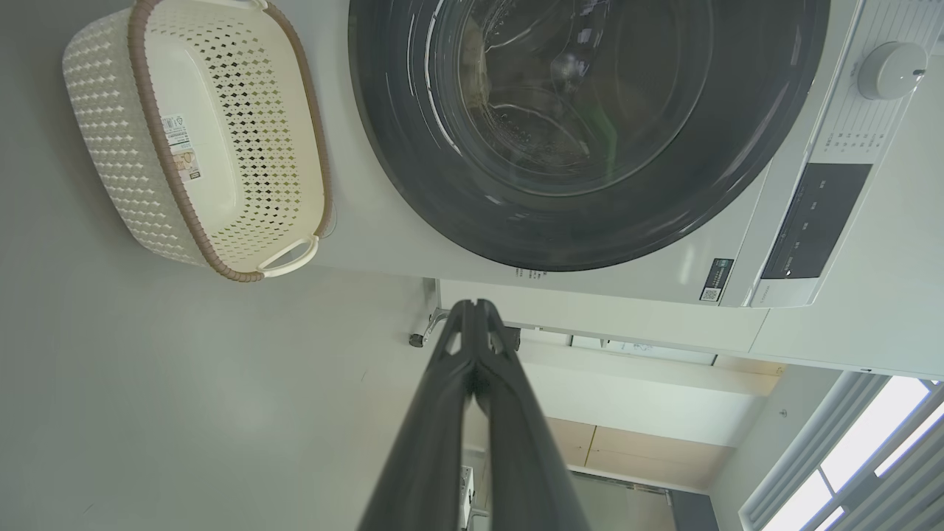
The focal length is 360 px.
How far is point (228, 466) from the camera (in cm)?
55.6
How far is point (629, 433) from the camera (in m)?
4.363
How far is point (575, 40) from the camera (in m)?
0.420
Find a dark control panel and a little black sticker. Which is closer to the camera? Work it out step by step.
Dark control panel: pixel (815, 220), depth ≈ 40.5 cm
Little black sticker: pixel (715, 279), depth ≈ 46.3 cm
Comparison: 40.5 < 46.3
Answer: dark control panel
